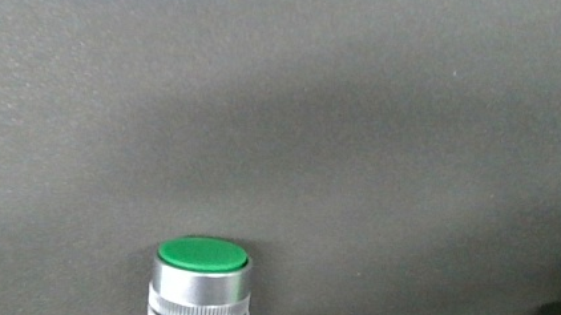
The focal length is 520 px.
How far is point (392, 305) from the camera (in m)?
0.164
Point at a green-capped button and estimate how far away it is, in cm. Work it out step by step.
Pixel: (190, 253)
Edges: (158, 254), (246, 254)
Size in the image = 246 − 158 = 88 px
True size ≈ 2.4 cm
Distance = focal length × true size ÷ size in the image = 520 × 2.4 ÷ 88 = 14.2 cm
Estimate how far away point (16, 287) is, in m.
0.157
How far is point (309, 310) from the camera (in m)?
0.163
